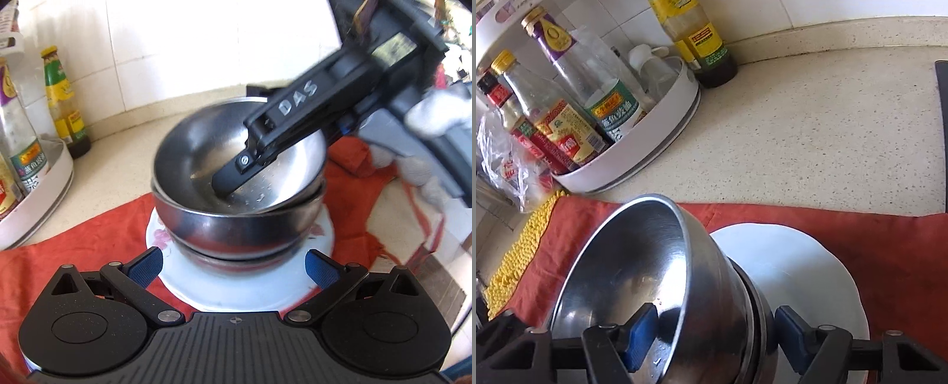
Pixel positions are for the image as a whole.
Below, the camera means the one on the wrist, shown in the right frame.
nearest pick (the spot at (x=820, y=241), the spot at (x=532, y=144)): The spot at (x=820, y=241).
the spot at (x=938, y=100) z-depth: 253 millimetres.
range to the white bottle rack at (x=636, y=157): 418 millimetres.
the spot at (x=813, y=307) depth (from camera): 161 millimetres.
